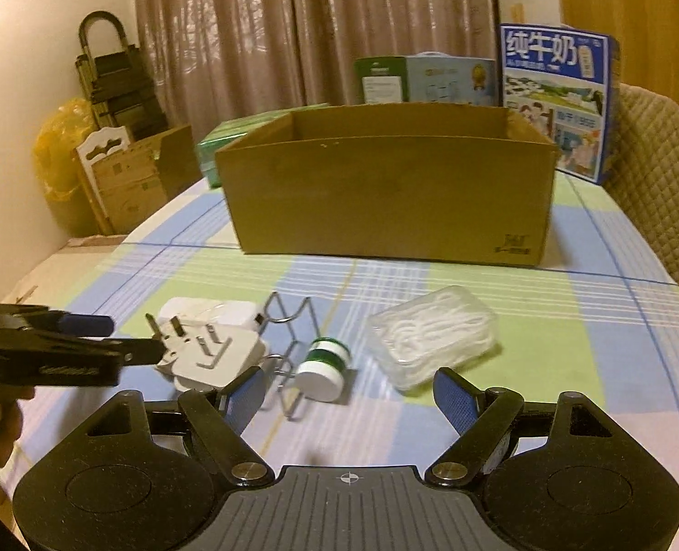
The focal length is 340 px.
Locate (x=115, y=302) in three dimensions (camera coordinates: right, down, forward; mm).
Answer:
(-274, 30, 354)

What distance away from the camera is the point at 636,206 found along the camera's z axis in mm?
530

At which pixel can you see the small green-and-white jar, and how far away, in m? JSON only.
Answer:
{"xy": [324, 367], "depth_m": 0.209}

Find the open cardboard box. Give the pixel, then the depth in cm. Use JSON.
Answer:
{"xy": [387, 194], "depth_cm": 30.9}

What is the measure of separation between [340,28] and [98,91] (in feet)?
4.20

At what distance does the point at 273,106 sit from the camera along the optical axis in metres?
1.56

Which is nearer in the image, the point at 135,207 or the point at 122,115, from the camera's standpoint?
the point at 135,207

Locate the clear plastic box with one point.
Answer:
(435, 340)

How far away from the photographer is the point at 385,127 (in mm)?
466

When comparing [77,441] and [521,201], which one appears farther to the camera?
[521,201]

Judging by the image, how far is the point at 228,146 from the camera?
13.64 inches

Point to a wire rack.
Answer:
(290, 321)

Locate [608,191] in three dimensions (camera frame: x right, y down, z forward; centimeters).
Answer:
(55.8, -18.5, 53.5)

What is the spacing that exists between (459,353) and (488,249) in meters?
0.14

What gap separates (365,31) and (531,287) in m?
1.48

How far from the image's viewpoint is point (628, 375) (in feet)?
0.60

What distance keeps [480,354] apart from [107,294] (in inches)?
17.03

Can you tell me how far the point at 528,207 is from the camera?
277 mm

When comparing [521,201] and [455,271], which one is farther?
[455,271]

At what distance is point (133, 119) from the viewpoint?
155.4 cm

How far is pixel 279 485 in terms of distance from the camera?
52 mm
